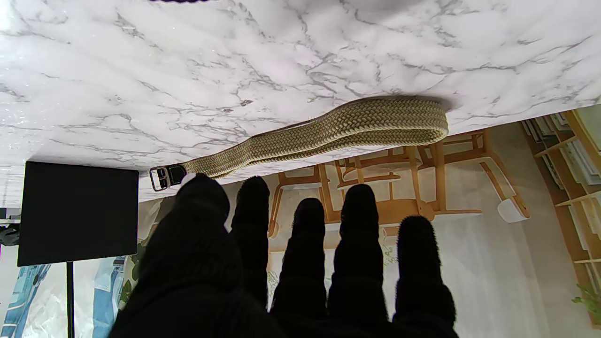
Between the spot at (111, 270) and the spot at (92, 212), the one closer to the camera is the spot at (92, 212).
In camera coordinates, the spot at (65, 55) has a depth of 163 mm.
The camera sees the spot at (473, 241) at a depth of 540 mm.
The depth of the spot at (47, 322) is 2000 mm.
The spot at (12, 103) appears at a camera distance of 212 mm.
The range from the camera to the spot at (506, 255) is 513 mm.
